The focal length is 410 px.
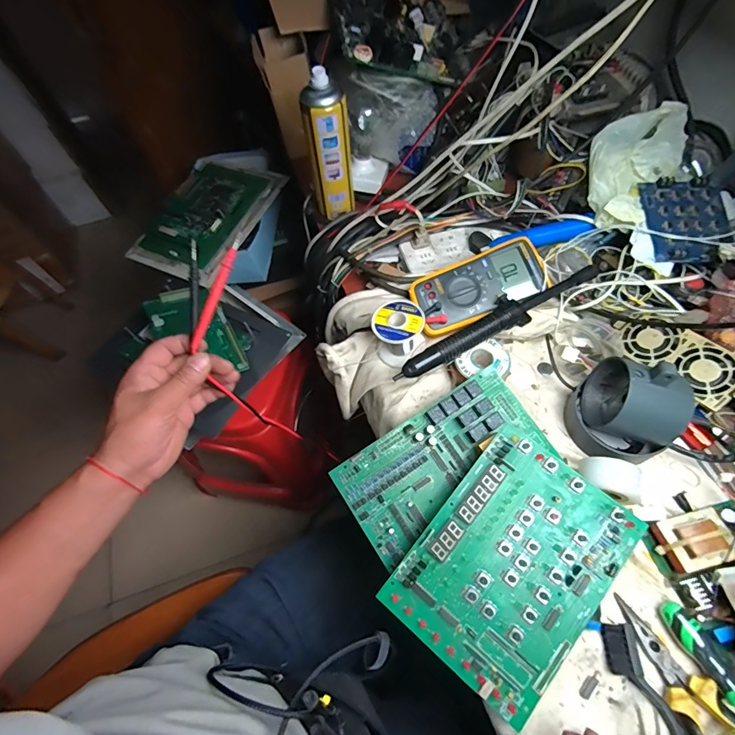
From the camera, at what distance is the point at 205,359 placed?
394 millimetres

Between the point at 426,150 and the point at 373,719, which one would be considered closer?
the point at 373,719

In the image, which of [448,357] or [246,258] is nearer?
[448,357]

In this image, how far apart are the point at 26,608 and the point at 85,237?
1585 millimetres

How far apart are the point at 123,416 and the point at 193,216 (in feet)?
1.94

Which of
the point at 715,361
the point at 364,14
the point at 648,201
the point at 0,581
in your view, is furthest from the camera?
the point at 364,14

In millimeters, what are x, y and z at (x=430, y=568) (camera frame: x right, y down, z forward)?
(61, 194, 394)

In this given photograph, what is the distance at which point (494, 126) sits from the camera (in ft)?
2.02

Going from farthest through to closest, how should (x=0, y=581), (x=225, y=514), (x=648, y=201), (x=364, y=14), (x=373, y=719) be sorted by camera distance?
1. (x=225, y=514)
2. (x=364, y=14)
3. (x=648, y=201)
4. (x=373, y=719)
5. (x=0, y=581)

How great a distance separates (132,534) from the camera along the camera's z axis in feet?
3.55

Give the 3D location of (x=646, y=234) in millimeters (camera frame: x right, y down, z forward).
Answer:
(362, -172, 531)

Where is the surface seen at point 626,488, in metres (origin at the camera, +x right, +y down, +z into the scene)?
(0.258, 0.121, 0.407)

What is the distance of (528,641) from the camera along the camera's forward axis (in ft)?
1.22

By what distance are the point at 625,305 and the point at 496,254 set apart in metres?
0.17

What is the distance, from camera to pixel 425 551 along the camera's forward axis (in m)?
0.40

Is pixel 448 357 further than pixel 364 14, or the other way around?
pixel 364 14

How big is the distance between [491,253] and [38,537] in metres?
0.57

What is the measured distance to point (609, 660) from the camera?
37.0 centimetres

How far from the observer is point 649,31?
23.20 inches

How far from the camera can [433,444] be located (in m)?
0.45

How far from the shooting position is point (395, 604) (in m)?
0.39

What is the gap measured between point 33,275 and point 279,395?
1.15 meters

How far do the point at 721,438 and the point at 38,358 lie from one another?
1.68 meters
